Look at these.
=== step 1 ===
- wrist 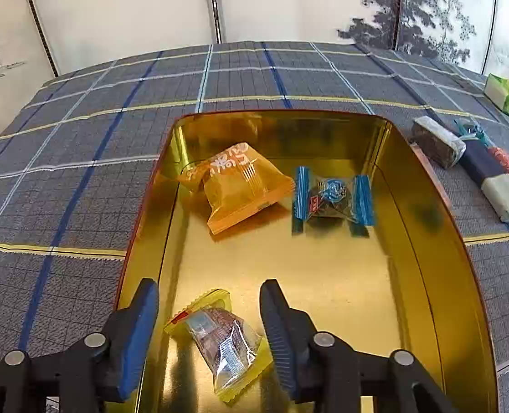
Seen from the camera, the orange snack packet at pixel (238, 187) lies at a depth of 18.5 cm.
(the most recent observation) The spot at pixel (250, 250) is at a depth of 18.4 cm.
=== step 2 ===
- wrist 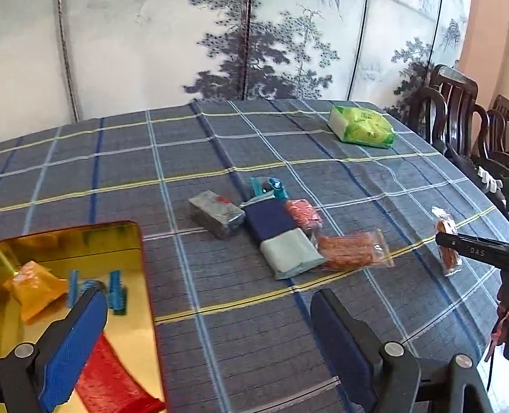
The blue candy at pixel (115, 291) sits 24.2 cm from the camera.
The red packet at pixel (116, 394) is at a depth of 16.7 cm.
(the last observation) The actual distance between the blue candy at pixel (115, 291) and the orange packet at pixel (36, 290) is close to 8.6 cm.
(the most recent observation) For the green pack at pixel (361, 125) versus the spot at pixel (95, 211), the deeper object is the green pack at pixel (361, 125).
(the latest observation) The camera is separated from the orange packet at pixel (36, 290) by 20.7 cm.
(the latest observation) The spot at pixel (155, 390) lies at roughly 19.1 cm from the camera.
